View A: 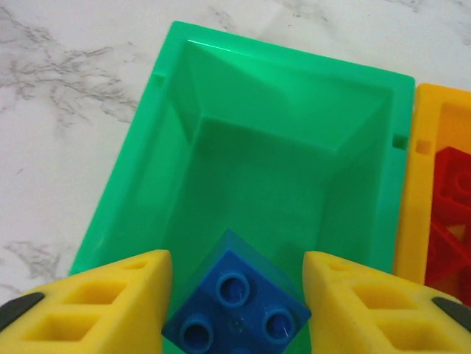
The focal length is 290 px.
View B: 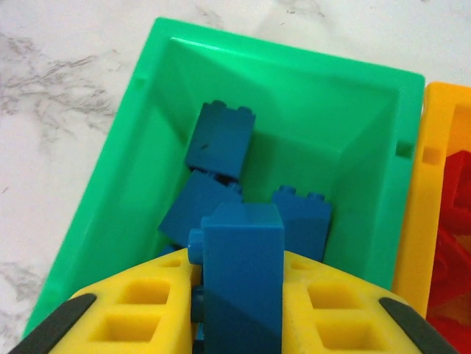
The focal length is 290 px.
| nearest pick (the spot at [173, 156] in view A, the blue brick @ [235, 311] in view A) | the blue brick @ [235, 311] in view A |
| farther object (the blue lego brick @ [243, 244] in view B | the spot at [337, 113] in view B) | the spot at [337, 113] in view B |
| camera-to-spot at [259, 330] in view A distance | 8 centimetres |
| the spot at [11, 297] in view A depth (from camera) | 18 centimetres |
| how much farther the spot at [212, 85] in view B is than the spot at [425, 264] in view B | 5 centimetres |
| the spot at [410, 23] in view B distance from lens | 21 centimetres |
